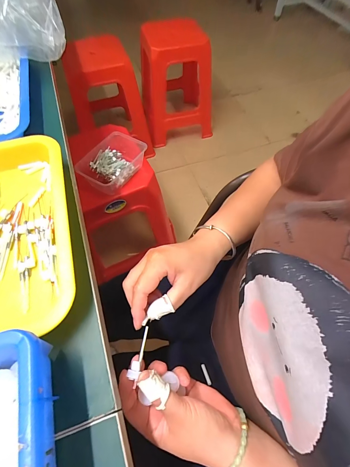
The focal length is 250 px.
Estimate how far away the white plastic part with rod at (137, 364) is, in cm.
26.8
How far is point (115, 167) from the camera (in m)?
0.636
